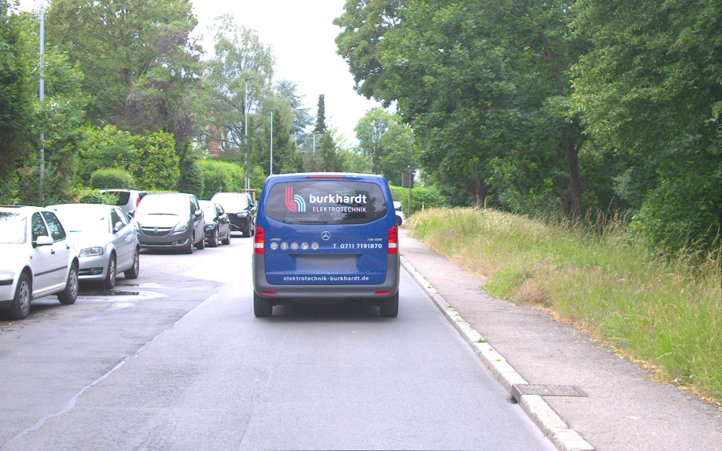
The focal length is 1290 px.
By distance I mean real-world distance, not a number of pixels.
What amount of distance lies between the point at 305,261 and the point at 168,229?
61.2 ft

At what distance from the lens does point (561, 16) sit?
34.4 m

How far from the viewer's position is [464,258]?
31243 millimetres

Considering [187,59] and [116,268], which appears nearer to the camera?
[116,268]

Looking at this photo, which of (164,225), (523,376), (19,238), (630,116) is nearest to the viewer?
(523,376)

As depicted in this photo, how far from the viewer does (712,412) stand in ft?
30.4

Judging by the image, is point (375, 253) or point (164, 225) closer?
point (375, 253)

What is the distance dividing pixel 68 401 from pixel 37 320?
6.58m

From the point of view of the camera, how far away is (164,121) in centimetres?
6282

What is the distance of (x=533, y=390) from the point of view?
384 inches

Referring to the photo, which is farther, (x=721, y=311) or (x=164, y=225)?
(x=164, y=225)

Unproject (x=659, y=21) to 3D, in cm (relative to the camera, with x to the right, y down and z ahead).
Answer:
(458, -303, 1963)

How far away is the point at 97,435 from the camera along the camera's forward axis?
8.30m

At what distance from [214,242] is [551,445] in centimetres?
2927

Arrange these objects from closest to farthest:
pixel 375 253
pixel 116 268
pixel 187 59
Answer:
pixel 375 253
pixel 116 268
pixel 187 59

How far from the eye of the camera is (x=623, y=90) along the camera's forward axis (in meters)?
19.2

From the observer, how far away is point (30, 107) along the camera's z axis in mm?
25528

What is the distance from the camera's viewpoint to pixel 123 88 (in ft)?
213

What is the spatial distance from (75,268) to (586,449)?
11.9m

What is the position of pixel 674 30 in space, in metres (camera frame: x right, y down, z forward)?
(4.81, -2.89, 19.66)

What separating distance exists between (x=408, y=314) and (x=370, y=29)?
61.1m

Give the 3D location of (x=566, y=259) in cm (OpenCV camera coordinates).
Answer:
(329, 62, 2041)

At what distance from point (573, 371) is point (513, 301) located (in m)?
7.73
